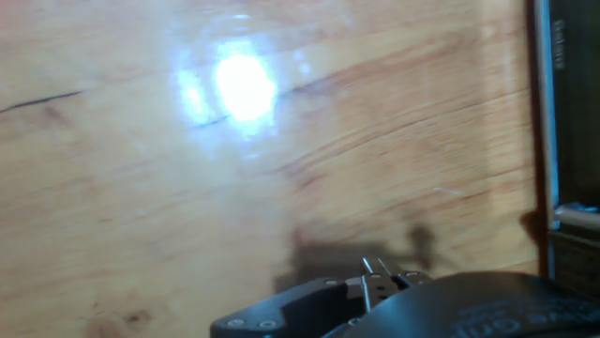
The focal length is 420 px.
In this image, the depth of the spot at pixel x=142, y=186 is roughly 42.4 cm.
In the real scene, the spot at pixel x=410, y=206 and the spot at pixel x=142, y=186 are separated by 27.6 cm, point to point.
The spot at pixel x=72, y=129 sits 41.6 cm from the camera.
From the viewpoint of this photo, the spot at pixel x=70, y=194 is 41.8 cm away.
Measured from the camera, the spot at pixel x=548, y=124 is 42.8 cm away.
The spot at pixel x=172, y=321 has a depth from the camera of 43.2 cm.
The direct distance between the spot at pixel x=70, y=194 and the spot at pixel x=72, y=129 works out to 6.4 cm.
